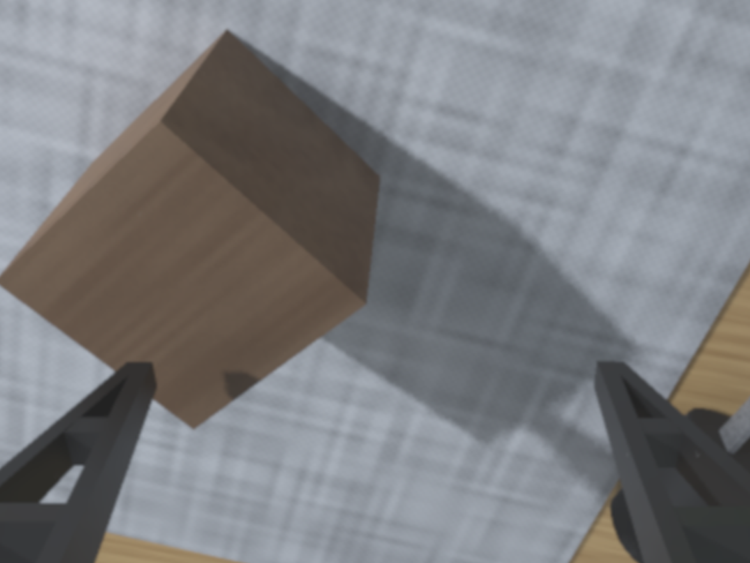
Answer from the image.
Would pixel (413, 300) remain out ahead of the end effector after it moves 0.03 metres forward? yes
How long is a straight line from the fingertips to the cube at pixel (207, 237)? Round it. I'd put it at 0.03 metres.
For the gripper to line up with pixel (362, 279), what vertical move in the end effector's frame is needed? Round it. It's 0.01 metres up.
